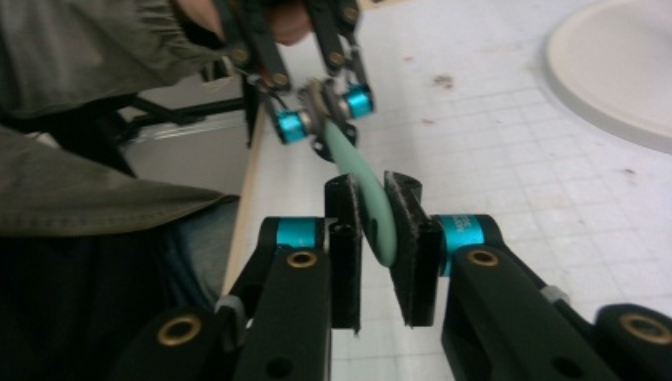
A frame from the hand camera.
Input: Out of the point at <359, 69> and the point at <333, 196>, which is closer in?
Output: point at <333, 196>
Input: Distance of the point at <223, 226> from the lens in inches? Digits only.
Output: 14.3
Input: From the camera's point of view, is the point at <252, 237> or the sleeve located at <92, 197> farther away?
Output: sleeve located at <92, 197>
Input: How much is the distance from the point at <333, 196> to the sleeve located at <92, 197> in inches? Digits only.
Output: 12.2
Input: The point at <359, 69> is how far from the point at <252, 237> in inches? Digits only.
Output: 5.5
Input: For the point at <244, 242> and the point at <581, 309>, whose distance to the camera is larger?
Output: point at <244, 242>
